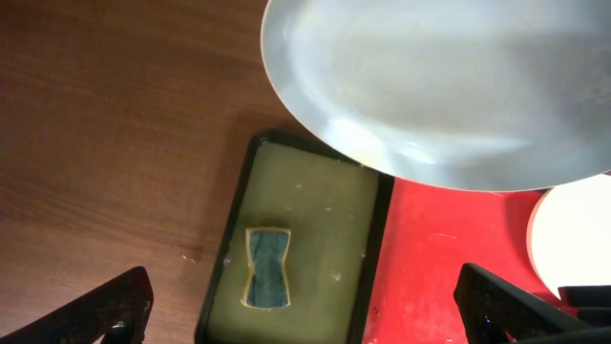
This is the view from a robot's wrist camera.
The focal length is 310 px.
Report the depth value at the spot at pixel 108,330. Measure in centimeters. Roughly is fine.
about 8 cm
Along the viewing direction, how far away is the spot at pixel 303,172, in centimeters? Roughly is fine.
about 42 cm
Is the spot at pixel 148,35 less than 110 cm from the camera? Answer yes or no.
yes
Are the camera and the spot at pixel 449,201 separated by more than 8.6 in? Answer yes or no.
yes
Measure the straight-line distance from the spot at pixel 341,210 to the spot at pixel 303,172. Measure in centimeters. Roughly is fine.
about 7 cm
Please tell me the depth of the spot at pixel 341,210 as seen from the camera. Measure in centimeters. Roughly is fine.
about 42 cm
